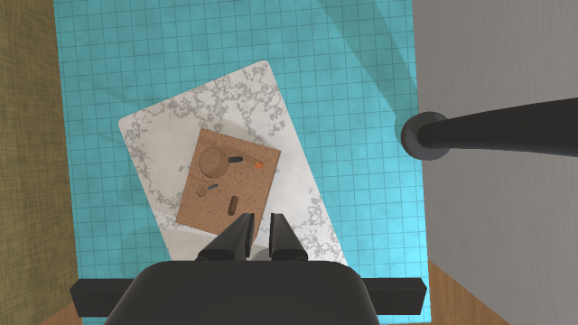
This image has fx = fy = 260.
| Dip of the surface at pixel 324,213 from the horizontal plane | 4° |
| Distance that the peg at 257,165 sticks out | 1 in |
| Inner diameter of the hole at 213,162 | 2 in |
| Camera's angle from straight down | 3° |
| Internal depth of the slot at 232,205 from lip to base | 1 in |
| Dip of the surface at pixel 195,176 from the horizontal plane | 0° |
